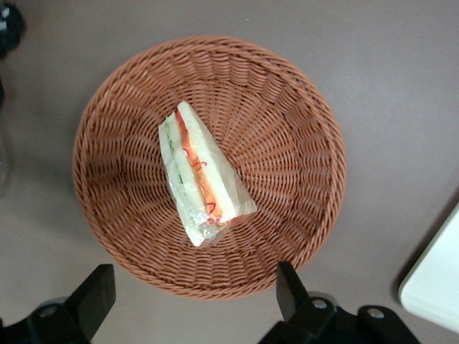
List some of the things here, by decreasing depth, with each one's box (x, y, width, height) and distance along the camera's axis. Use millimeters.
brown wicker basket: [74, 37, 272, 262], 327 mm
wrapped sandwich: [158, 101, 99, 146], 242 mm

